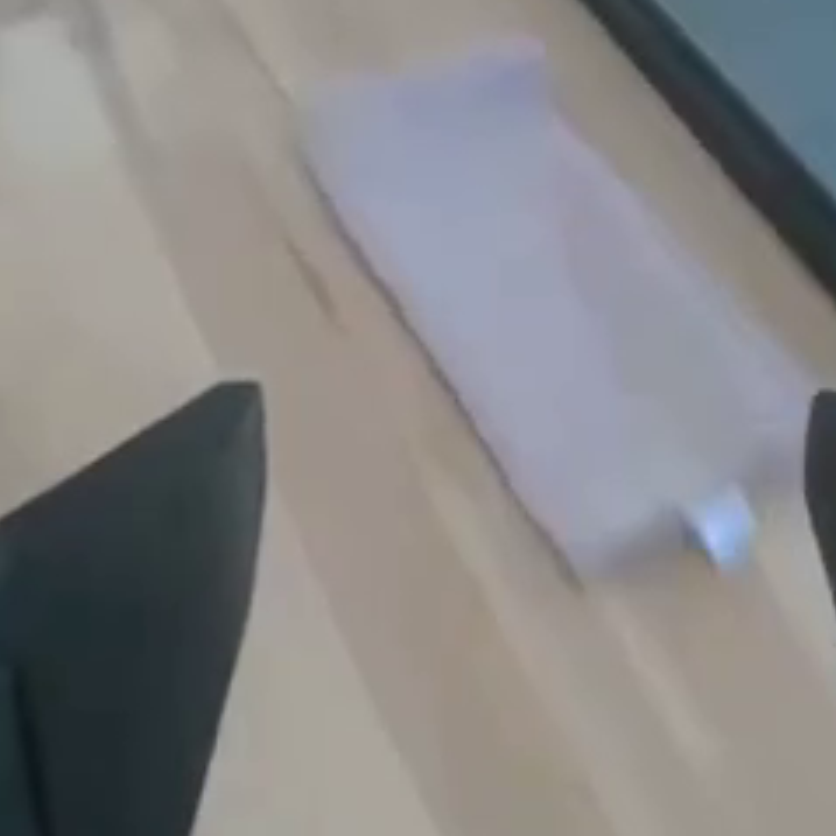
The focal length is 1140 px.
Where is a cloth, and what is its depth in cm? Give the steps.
Position in the image: (631, 393)
Edges: (378, 81), (745, 540)
Apparent size = √((745 − 378)² + (540 − 81)²) = 588 px
Actual size ≈ 23.5 cm
Depth = focal length × actual size / apparent size = 1140 × 23.5 / 588 = 45.6 cm
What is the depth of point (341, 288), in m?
0.45
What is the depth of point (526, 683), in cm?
36.5
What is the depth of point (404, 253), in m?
0.45
